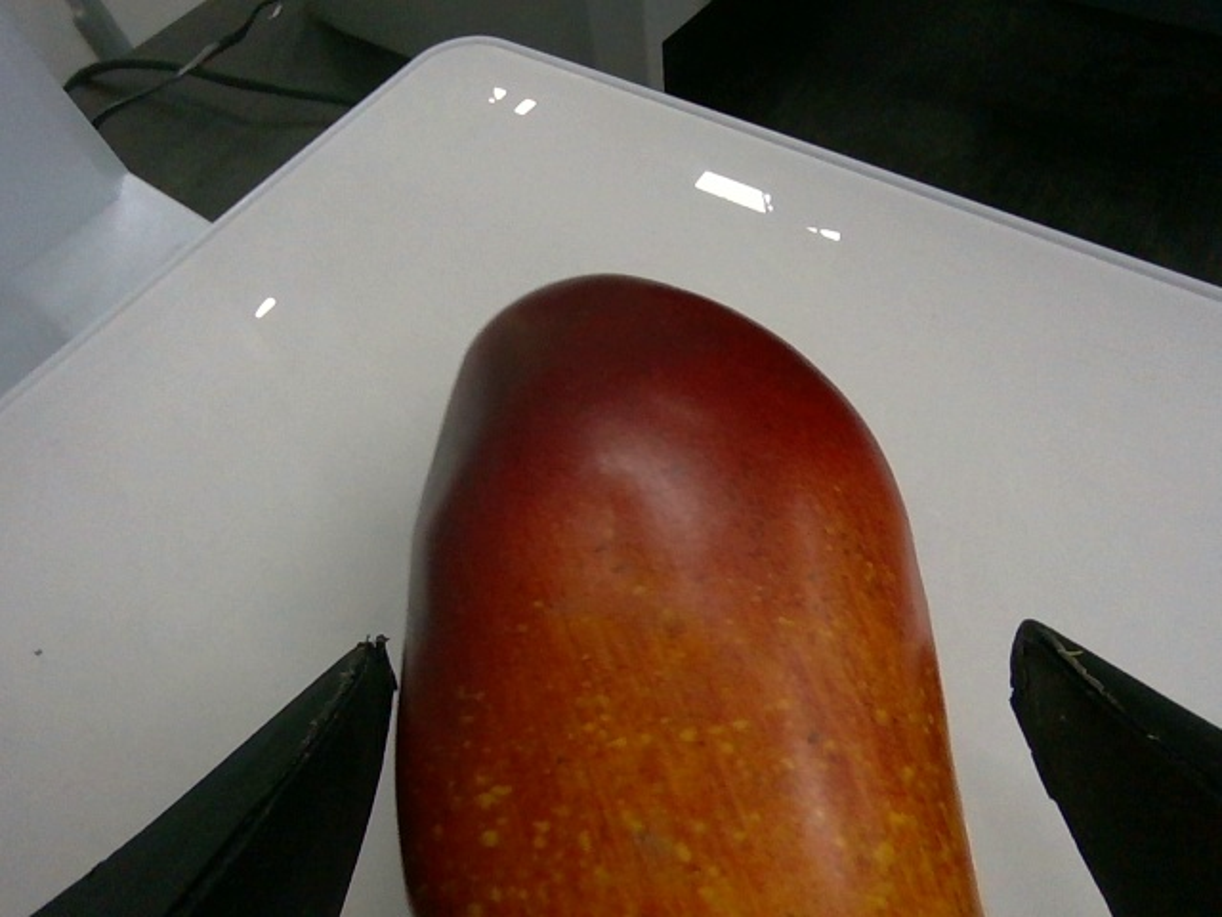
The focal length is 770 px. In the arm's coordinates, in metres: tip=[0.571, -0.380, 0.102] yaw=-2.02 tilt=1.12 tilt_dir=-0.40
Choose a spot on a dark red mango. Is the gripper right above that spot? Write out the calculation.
Dark red mango: at (667, 631)
Spot straight below the gripper: (697, 646)
Error right in the picture ≈ -0.001 m
Error up in the picture ≈ -0.011 m
Picture right, in the arm's axes = (cos(yaw), sin(yaw)) = (cos(-2.02), sin(-2.02)) = (-0.434, -0.901)
Picture up, in the arm's axes = (-sin(yaw), cos(yaw)) = (0.901, -0.434)
Move = error right × picture right + error up × picture up = -0.001 × (-0.434, -0.901) + (-0.011) × (0.901, -0.434) = (-0.009, 0.006) m
Goal = tip + move = (0.571, -0.380) + (-0.009, 0.006) = (0.562, -0.374) m
Length of the move = √((-0.009)² + 0.006²) = 0.011 m
Lined up (within 0.02 m)? 0.011 < 0.02, so yes
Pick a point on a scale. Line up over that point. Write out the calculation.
Scale: at (230, 476)
Spot straight below the gripper: (697, 646)
Error right in the picture ≈ -0.105 m
Error up in the picture ≈ 0.061 m
Picture right, in the arm's axes = (cos(yaw), sin(yaw)) = (cos(-2.02), sin(-2.02)) = (-0.434, -0.901)
Picture up, in the arm's axes = (-sin(yaw), cos(yaw)) = (0.901, -0.434)
Move = error right × picture right + error up × picture up = -0.105 × (-0.434, -0.901) + 0.061 × (0.901, -0.434) = (0.101, 0.068) m
Goal = tip + move = (0.571, -0.380) + (0.101, 0.068) = (0.672, -0.312) m
Length of the move = √(0.101² + 0.068²) = 0.122 m
Lined up before moving (within 0.02 m)? 0.122 ≥ 0.02, so no
